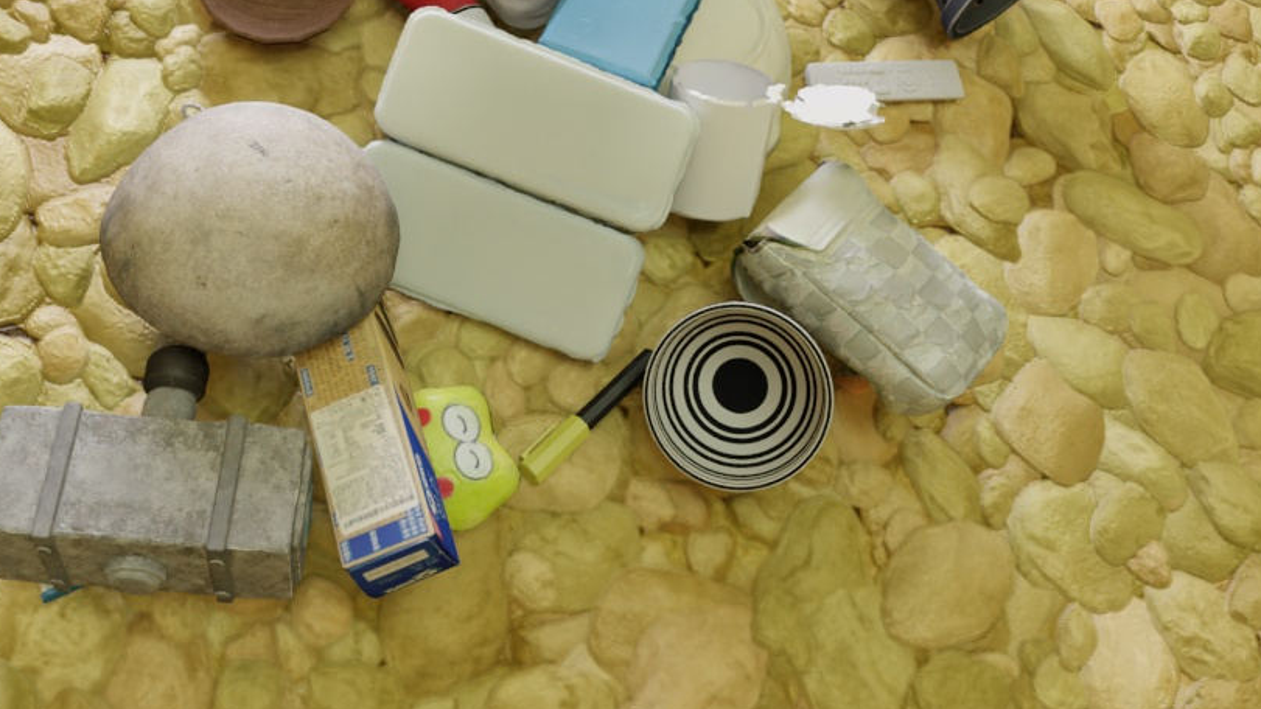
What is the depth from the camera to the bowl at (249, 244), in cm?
84.8
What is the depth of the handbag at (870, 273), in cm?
96.3
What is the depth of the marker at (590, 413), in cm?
93.7
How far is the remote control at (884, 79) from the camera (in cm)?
111.6
